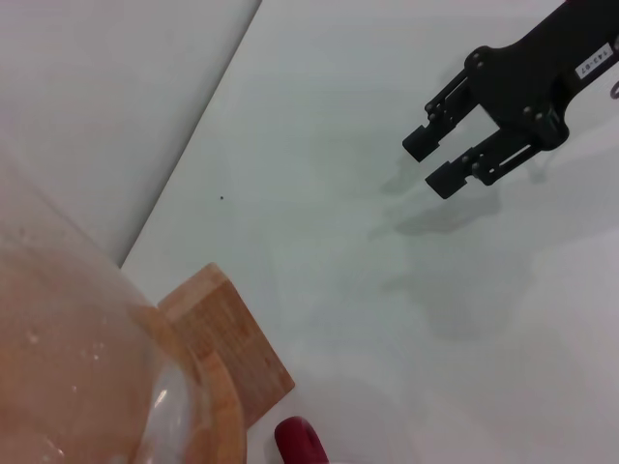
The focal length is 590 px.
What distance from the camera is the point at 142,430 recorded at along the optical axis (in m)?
0.20

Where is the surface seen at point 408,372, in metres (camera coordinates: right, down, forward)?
(0.065, 0.084, 0.359)

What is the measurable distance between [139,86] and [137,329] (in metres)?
0.31

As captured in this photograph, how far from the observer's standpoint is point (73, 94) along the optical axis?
41.0 cm

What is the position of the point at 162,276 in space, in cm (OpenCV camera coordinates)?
(-10.5, 3.1, 44.2)

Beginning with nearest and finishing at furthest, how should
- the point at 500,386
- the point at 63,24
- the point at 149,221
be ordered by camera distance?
the point at 500,386 < the point at 63,24 < the point at 149,221

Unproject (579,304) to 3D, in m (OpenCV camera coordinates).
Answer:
(0.168, 0.042, 0.359)

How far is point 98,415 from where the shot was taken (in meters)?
0.17

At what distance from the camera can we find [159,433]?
213 millimetres

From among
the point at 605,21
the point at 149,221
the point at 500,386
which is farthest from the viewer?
the point at 149,221

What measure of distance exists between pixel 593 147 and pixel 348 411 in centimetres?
25.3

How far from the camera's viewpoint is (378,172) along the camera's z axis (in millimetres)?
450

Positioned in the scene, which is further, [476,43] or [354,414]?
[476,43]

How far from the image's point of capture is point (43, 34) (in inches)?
15.06

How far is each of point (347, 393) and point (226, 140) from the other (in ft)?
0.82

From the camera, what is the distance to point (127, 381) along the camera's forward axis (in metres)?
0.19

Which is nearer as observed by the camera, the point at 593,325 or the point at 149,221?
the point at 593,325

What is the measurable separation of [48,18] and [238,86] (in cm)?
18.9

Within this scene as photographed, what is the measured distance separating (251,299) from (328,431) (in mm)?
108

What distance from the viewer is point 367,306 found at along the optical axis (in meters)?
0.39

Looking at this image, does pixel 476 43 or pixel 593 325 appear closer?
pixel 593 325

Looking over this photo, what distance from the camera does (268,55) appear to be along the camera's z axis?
556 millimetres

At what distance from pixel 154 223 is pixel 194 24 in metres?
0.19
